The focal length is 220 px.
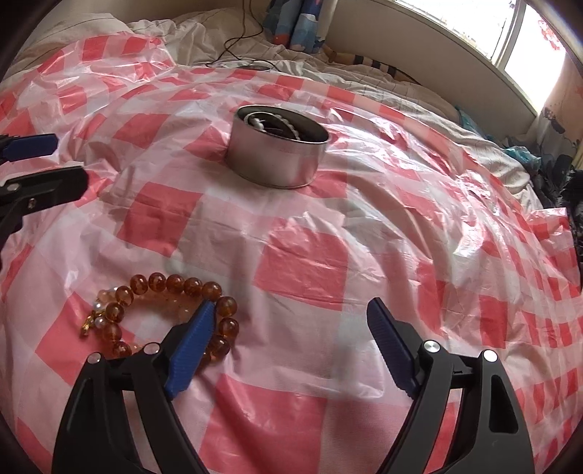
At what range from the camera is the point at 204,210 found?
0.147 meters

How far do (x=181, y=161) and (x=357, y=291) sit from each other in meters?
0.183

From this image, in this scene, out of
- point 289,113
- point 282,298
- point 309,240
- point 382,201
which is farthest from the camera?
point 289,113

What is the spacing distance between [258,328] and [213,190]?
10.7cm

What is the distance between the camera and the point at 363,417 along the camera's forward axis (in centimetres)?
8.5

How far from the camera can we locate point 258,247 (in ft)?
0.464

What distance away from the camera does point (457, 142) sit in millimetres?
470

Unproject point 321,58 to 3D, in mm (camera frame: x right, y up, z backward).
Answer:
(108, 698, -622)

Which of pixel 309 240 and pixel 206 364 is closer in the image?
pixel 206 364

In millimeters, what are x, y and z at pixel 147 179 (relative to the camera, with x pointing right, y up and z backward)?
(-124, 56, -156)

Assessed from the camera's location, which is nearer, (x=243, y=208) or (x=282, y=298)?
(x=282, y=298)

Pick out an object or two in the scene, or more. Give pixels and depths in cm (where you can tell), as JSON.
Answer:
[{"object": "amber bead bracelet", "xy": [171, 284]}, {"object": "round metal tin", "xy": [277, 160], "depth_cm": 18.0}]

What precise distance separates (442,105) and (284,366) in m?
1.025

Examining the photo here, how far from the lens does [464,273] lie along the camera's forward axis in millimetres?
172

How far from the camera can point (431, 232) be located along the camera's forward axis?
18.1 centimetres

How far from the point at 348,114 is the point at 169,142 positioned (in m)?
0.292

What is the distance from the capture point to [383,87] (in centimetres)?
57.1

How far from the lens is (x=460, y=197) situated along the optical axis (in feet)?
0.912
